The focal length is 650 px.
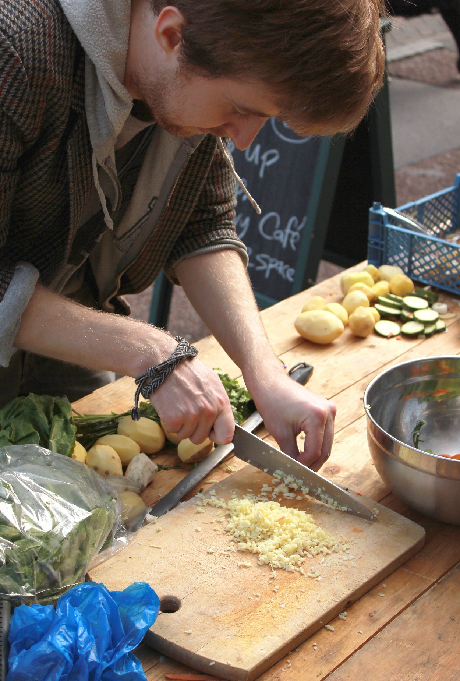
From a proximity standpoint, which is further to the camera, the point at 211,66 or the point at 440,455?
the point at 440,455

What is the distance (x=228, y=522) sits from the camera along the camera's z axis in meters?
1.42

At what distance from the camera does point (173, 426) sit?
4.61 ft

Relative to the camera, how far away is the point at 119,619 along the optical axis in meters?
1.09

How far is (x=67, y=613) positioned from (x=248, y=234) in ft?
9.53

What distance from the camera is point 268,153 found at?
139 inches

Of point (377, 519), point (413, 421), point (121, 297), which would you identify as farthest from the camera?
point (121, 297)

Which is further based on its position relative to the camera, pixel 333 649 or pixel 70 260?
pixel 70 260

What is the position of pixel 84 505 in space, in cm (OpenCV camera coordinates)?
(-29, 33, 129)

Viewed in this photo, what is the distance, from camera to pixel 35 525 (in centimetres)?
119

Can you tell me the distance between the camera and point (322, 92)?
122 cm

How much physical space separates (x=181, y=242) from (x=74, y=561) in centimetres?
96

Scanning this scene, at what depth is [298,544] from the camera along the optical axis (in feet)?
4.38

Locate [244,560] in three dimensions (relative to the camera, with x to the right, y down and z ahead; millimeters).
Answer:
(30, 446, 1318)

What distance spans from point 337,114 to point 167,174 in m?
0.55

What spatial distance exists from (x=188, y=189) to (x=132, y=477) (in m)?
0.78

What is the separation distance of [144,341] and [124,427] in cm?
33

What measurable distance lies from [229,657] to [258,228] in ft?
9.26

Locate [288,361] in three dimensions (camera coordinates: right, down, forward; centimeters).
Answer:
(19, 7, 209)

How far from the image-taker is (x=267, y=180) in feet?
11.7

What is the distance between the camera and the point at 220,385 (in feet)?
4.81

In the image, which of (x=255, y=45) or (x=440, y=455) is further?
(x=440, y=455)

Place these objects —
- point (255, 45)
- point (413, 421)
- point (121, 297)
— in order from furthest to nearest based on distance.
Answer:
point (121, 297) > point (413, 421) > point (255, 45)
